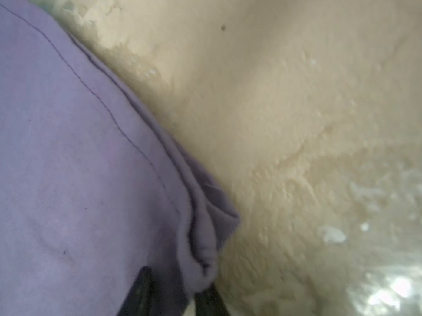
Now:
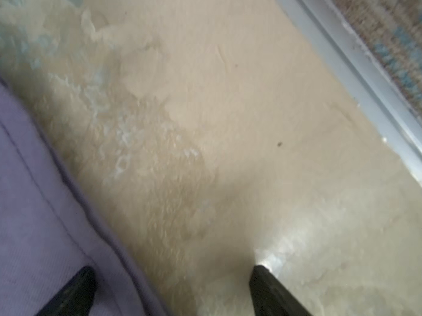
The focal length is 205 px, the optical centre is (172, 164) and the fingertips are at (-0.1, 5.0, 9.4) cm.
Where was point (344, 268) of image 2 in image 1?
[330, 132]
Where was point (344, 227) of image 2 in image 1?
[319, 80]
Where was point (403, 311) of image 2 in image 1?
out of view
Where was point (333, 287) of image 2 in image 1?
[320, 158]
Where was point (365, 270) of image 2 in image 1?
[364, 126]
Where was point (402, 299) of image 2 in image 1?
out of view
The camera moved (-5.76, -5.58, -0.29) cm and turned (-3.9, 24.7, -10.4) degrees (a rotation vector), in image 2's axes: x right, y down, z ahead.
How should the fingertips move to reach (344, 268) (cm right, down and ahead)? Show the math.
Same point in image 1: (330, 132)
Lens distortion: small
Corrected for the turn = (330, 132) rotated by (3.9, -24.7, 10.4) degrees = (224, 142)
Disparity in y = 142 - 268 = -126 px
Pixels from centre = 142 - 164 = -22 px
Depth = (focal length × move down - pixels from centre × move ahead) / disparity = (205 × (-5.58) - (-22) × (-0.29)) / (-126) = (-1143.9 - 6.38) / (-126) = -1150.28 / (-126) = 9.1 cm
Right of the camera ≈ 7.7 cm
Down from the camera ≈ 4.4 cm
From the fingertips = (right, down, depth) - fingertips = (7.7, 4.4, 9.1) - (-0.1, 5.0, 9.4) = (7.8, -0.6, -0.3) cm
Would the fingertips close on that exact spot? no
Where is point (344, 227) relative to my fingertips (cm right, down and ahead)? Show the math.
Same point in image 1: (319, 80)
Lens distortion: small
Corrected for the turn = (319, 80) rotated by (3.9, -24.7, 10.4) degrees = (225, 97)
Disparity in y = 97 - 227 = -130 px
Pixels from centre = 97 - 164 = -67 px
Depth = (focal length × move down - pixels from centre × move ahead) / disparity = (205 × (-5.58) - (-67) × (-0.29)) / (-130) = (-1143.9 - 19.43) / (-130) = -1163.33 / (-130) = 8.9 cm
Right of the camera = (x - centre x) × depth / focal length = (344 - 172) × 8.9 / 205 = 7.5 cm
Down from the camera = (y - centre y) × depth / focal length = (227 - 164) × 8.9 / 205 = 2.7 cm
From the fingertips = (right, down, depth) - fingertips = (7.5, 2.7, 8.9) - (-0.1, 5.0, 9.4) = (7.6, -2.3, -0.5) cm
Would the fingertips close on that exact spot? no
